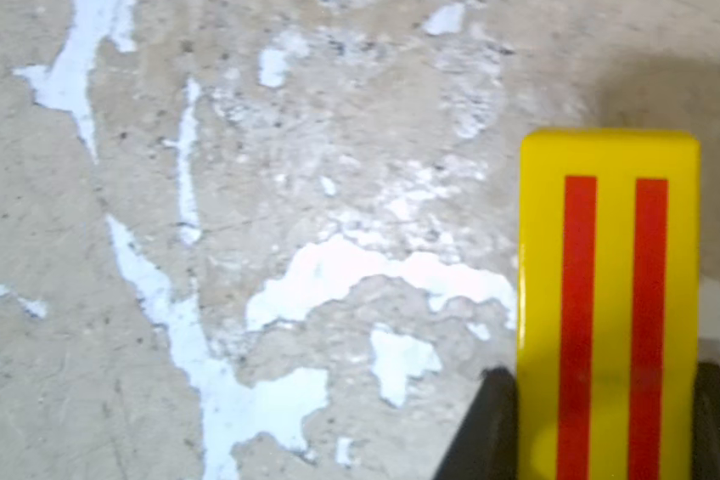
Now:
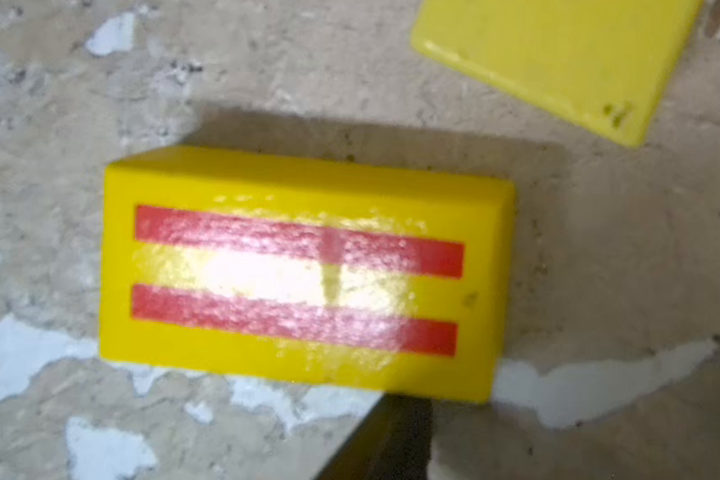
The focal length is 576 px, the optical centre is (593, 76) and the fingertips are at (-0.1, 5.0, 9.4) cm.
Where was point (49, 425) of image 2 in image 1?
[359, 326]
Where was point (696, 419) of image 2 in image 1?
out of view
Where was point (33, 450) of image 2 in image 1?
[345, 345]
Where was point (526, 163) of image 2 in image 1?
out of view
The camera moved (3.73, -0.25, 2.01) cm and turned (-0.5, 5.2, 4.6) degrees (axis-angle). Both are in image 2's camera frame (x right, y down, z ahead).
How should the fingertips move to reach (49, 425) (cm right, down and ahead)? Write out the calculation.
In image 1: (359, 326)
Lens distortion: small
Corrected for the turn = (359, 326) rotated by (0.5, -5.2, -4.6) degrees = (319, 351)
Disparity in x = 319 - 49 = 270 px
Pixels from centre = 319 - 593 = -274 px
Depth = (focal length × move right - pixels from centre × move ahead) / disparity = (576 × 3.73 - (-274) × 2.01) / 270 = (2148.48 - (-550.74)) / 270 = 2699.22 / 270 = 10.0 cm
Right of the camera ≈ -9.5 cm
Down from the camera ≈ 5.7 cm
Offset = (right, down, depth) - fingertips = (-9.5, 5.7, 10.0) - (-0.1, 5.0, 9.4) = (-9.4, 0.7, 0.6) cm
Would the fingertips close on that exact spot? no
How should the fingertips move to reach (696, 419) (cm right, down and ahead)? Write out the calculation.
In image 1: out of view, so can't triangulate
Depth by eye ≈ 9.8 cm
Right of the camera ≈ 1.8 cm
Down from the camera ≈ 5.5 cm
Offset = (right, down, depth) - fingertips = (1.8, 5.5, 9.8) - (-0.1, 5.0, 9.4) = (1.9, 0.5, 0.4) cm
Would the fingertips close on that exact spot? yes
